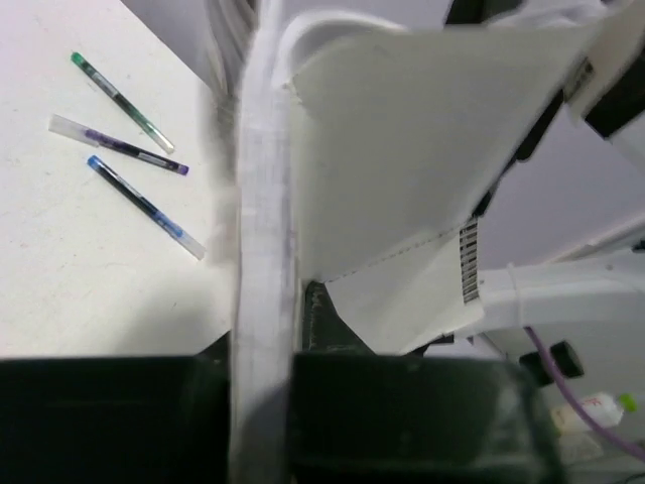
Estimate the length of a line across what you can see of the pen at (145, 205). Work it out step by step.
True size ≈ 14.3 cm
Edges: (89, 158), (203, 255)
Apparent size = sqrt((203 - 89)^2 + (255 - 158)^2) = 150 px
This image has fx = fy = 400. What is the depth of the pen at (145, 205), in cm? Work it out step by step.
Distance from the camera = focal length * true size / apparent size = 400 * 14.3 / 150 = 38.1 cm
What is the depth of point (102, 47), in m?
0.475
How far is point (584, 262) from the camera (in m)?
0.398
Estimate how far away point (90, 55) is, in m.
0.454
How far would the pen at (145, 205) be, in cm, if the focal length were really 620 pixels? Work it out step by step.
Distance from the camera = focal length * true size / apparent size = 620 * 14.3 / 150 = 59.1 cm
